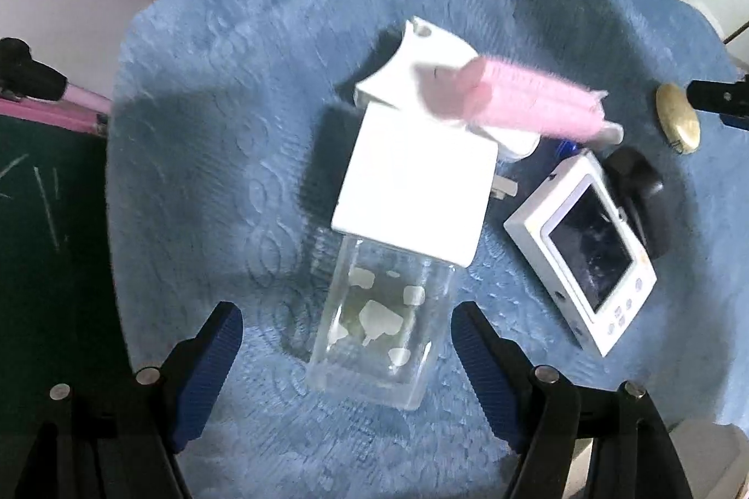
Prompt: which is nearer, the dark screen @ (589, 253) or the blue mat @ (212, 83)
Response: dark screen

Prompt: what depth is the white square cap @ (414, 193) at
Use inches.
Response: 4.8

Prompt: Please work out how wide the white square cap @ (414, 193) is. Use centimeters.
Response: 5.5

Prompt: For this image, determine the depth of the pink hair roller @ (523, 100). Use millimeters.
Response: 109

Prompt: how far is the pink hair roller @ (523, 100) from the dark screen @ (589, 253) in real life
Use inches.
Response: 2.9

